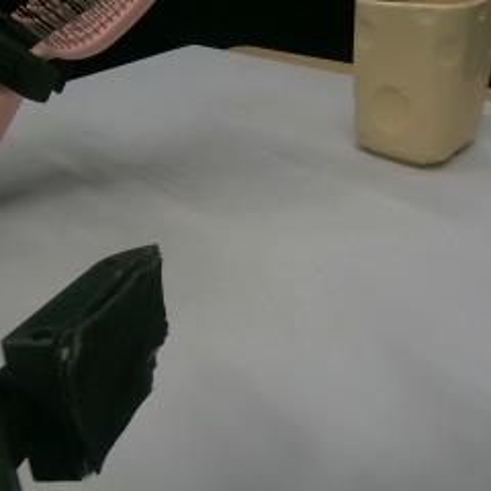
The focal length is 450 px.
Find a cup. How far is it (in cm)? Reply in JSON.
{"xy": [422, 78], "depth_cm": 28.8}
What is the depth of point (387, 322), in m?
0.21
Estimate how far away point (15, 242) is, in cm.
28.4
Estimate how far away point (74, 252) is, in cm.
27.1
